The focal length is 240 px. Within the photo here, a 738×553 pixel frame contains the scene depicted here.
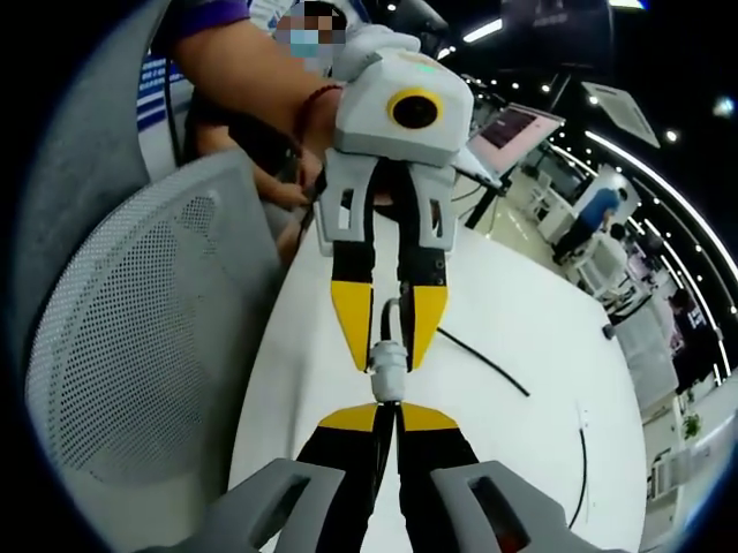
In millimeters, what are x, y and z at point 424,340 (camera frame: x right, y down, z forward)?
(26, 31, 138)

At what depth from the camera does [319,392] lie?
0.23 meters

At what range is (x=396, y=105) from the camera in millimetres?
92

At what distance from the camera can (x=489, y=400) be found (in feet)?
0.96

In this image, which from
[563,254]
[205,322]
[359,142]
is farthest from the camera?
[563,254]

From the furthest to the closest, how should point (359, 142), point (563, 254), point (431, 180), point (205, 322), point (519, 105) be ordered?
point (563, 254) → point (519, 105) → point (205, 322) → point (431, 180) → point (359, 142)

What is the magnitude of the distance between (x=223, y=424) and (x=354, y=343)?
0.19 m

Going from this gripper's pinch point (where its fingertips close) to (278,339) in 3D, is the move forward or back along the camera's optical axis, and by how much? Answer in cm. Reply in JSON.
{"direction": "forward", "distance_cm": 12.7}

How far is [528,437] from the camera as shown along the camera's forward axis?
269 mm

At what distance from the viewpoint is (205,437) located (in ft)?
0.51

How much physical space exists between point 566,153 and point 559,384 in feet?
20.89

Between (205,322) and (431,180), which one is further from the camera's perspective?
(205,322)

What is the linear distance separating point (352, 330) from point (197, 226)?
0.18 m

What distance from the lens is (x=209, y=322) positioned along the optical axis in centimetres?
19.5

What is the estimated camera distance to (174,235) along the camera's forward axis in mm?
148

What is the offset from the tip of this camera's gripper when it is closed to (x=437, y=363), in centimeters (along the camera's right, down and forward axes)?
(7.3, 3.9, 18.2)

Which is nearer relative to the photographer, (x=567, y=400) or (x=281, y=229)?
(x=567, y=400)

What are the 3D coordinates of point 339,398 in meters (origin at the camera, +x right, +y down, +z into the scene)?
(-0.042, 0.116, 0.235)

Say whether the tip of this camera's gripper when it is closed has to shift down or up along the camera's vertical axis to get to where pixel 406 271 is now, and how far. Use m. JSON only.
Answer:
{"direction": "up", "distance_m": 0.071}

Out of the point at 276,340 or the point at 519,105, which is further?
the point at 519,105

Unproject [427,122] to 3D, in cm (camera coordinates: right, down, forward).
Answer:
(2.4, -8.2, 10.0)

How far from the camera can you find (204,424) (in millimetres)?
159

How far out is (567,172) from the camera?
3.96m

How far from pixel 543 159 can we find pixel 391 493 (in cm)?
649.8

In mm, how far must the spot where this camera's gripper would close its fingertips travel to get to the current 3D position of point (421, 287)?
66

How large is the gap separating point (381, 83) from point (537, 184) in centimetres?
490.1

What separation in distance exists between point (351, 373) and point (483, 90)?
6.26 metres
